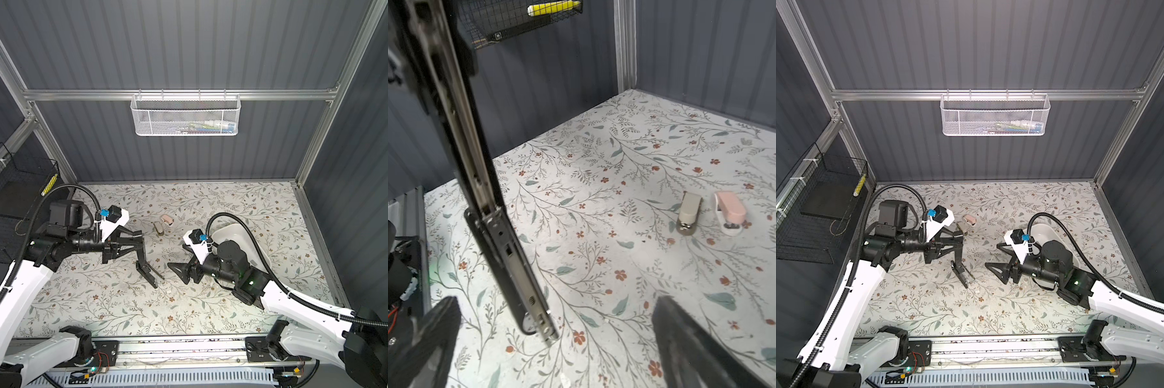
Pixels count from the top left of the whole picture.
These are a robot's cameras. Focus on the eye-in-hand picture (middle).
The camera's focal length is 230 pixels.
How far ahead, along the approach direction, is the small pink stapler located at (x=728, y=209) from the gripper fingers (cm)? 20.5 centimeters
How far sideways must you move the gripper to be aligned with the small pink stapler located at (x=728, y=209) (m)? Right 0.245 meters
